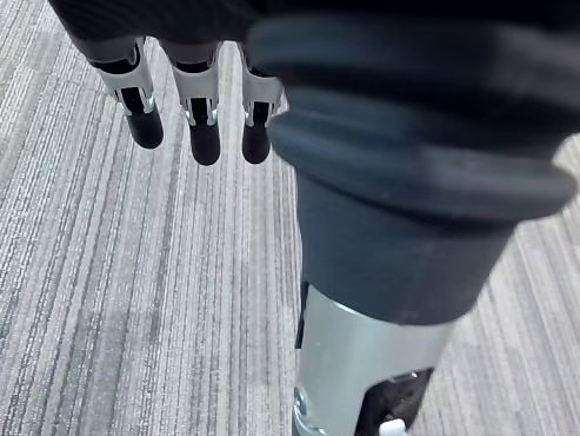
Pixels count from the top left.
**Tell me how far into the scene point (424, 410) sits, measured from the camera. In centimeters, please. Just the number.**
45.0

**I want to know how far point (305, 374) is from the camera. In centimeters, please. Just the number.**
7.7

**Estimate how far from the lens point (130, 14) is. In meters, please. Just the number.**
0.071

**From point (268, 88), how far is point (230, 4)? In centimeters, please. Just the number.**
8.5

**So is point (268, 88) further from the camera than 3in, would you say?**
yep

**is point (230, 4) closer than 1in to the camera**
nope

